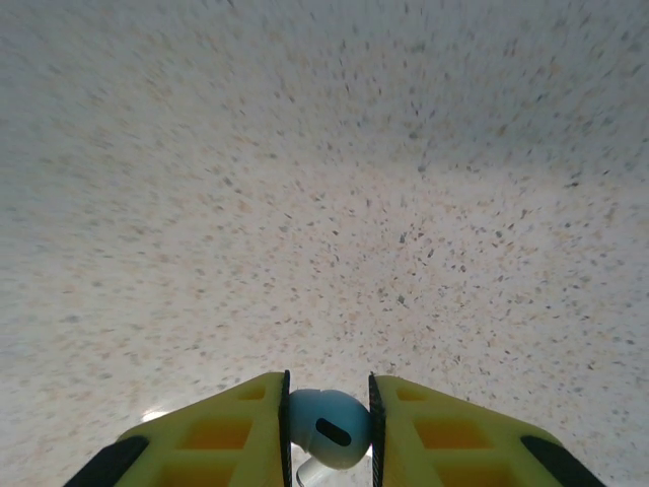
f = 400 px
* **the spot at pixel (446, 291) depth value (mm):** 204
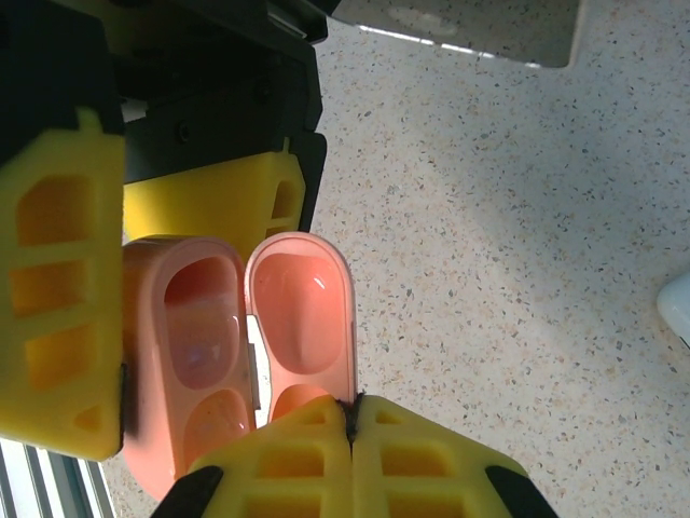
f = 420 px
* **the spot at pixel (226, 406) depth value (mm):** 89
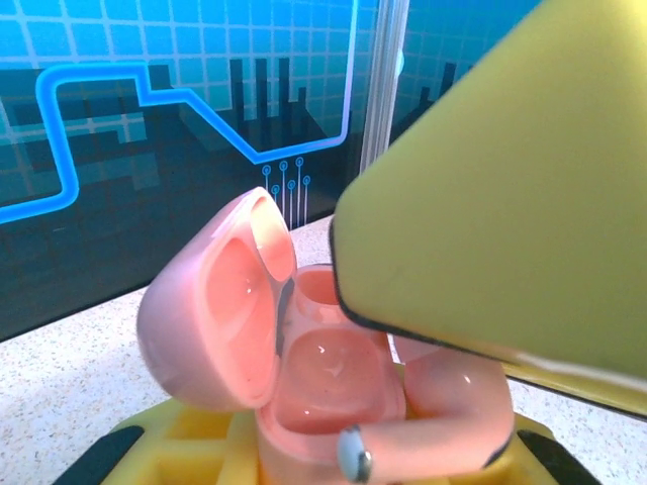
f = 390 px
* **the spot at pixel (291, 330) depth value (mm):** 71
